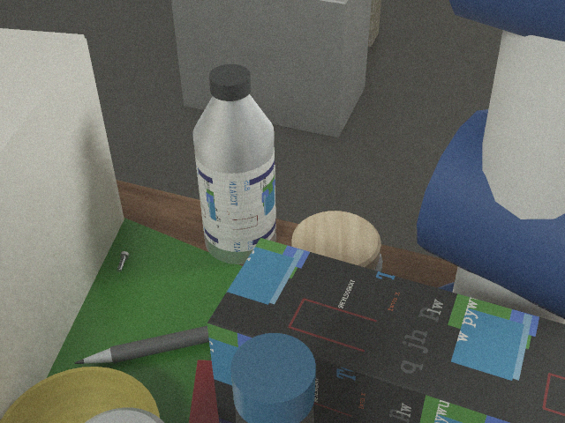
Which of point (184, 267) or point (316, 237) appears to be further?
point (184, 267)

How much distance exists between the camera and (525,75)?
335 millimetres

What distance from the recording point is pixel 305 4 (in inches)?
81.76

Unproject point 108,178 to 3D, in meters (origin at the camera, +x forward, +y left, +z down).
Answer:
(0.609, 0.146, -0.028)

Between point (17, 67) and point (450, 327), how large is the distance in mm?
344

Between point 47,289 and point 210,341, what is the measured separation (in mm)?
194

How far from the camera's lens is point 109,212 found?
0.619 metres

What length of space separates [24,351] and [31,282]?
4.7cm

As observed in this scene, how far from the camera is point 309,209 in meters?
2.088

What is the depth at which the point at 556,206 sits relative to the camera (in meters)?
0.373

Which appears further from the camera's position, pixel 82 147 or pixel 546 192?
pixel 82 147

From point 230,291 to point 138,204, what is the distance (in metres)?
0.317

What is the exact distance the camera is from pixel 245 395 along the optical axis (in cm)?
24.8

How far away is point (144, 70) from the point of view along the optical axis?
2669 mm

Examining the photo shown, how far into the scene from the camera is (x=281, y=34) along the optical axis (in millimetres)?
2168

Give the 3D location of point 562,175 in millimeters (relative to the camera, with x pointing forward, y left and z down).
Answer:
(359, -138, -18)

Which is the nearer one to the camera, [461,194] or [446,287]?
[461,194]

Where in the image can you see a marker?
[149, 346]
